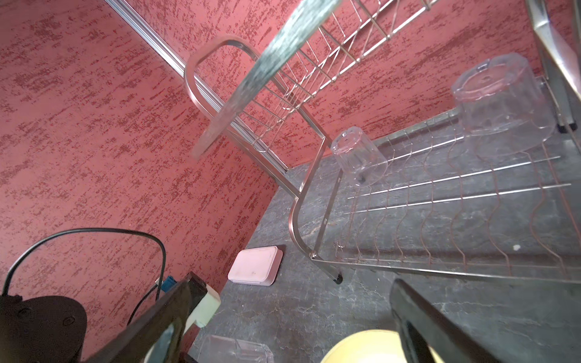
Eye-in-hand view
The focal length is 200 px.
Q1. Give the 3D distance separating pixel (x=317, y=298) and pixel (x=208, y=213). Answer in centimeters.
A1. 49.3 centimetres

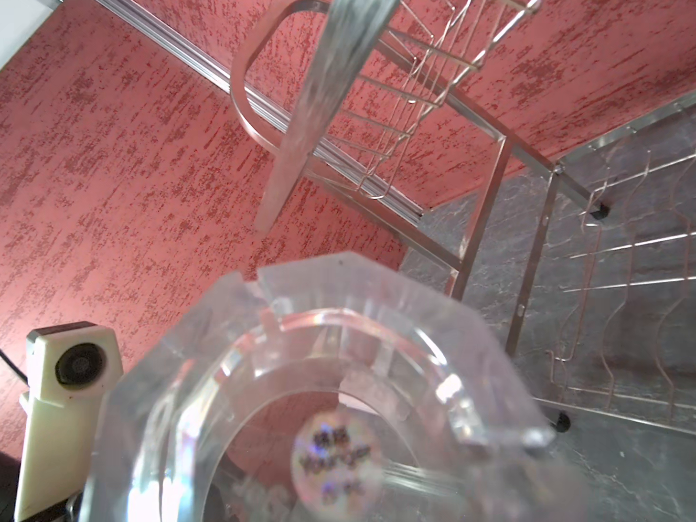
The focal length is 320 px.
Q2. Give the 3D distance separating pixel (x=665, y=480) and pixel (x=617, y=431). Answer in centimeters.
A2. 3.9 centimetres

